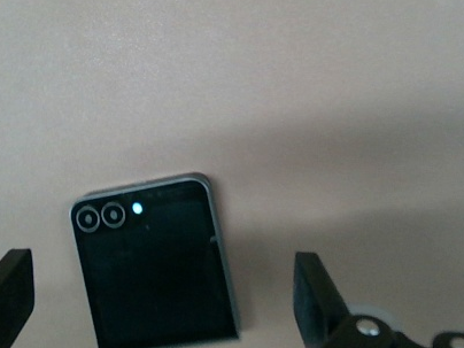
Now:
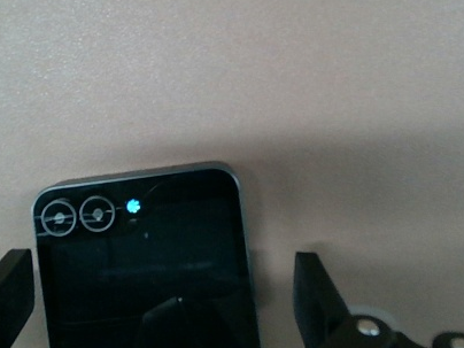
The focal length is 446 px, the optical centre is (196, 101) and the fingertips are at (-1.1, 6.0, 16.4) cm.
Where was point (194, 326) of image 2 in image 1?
[186, 289]
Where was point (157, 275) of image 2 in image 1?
[157, 254]
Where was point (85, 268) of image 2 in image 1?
[108, 253]
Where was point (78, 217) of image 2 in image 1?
[101, 218]
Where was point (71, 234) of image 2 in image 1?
[97, 230]
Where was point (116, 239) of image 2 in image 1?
[127, 231]
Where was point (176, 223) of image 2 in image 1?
[167, 219]
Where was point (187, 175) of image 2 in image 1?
[171, 185]
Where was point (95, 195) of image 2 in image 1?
[111, 202]
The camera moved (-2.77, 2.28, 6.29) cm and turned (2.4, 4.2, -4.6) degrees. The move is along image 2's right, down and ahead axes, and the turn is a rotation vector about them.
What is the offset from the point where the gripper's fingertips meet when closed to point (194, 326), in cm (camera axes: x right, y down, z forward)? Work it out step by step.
Match in image 1: (186, 289)
Lens distortion: small
Without the rotation = (186, 289) rotated by (-2.4, -4.2, 4.6) degrees = (136, 310)
Parallax in x = 136 - 194 = -58 px
Pixels from centre = 136 - 196 = -60 px
Depth = (focal length × move right - pixels from centre × move ahead) / parallax = (446 × (-2.77) - (-60) × 6.29) / (-58) = (-1235.42 - (-377.4)) / (-58) = -858.02 / (-58) = 14.8 cm
Right of the camera = (x - centre x) × depth / focal length = (194 - 196) × 14.8 / 446 = -0.1 cm
Down from the camera = (y - centre y) × depth / focal length = (326 - 101) × 14.8 / 446 = 7.5 cm
From the fingertips = (right, down, depth) - fingertips = (-0.1, 7.5, 14.8) - (-1.1, 6.0, 16.4) = (1.0, 1.5, -1.6) cm
Would closing now pinch that exact spot? maybe
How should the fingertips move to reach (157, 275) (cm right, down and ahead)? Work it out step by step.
Match in image 1: (157, 254)
Lens distortion: small
Without the rotation = (157, 254) rotated by (-2.4, -4.2, 4.6) degrees = (110, 272)
Parallax in x = 110 - 157 = -47 px
Pixels from centre = 110 - 196 = -86 px
Depth = (focal length × move right - pixels from centre × move ahead) / parallax = (446 × (-2.77) - (-86) × 6.29) / (-47) = (-1235.42 - (-540.94)) / (-47) = -694.48 / (-47) = 14.8 cm
Right of the camera = (x - centre x) × depth / focal length = (157 - 196) × 14.8 / 446 = -1.3 cm
Down from the camera = (y - centre y) × depth / focal length = (275 - 101) × 14.8 / 446 = 5.8 cm
From the fingertips = (right, down, depth) - fingertips = (-1.3, 5.8, 14.8) - (-1.1, 6.0, 16.4) = (-0.2, -0.2, -1.6) cm
Would closing now pinch that exact spot? yes
